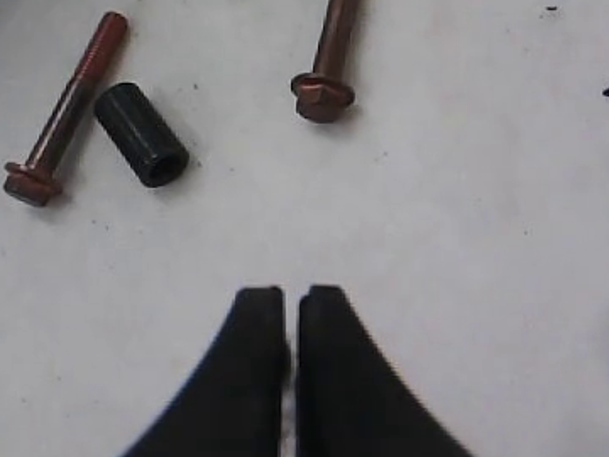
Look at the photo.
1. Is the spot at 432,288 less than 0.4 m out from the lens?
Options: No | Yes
Yes
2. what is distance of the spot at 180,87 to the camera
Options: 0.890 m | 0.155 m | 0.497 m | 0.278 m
0.278 m
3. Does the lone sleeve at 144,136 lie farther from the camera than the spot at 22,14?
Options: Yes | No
No
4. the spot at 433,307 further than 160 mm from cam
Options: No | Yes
Yes
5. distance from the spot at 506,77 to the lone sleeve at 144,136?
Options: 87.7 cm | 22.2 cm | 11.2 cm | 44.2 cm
11.2 cm
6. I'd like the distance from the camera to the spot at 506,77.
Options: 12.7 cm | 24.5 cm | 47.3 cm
24.5 cm
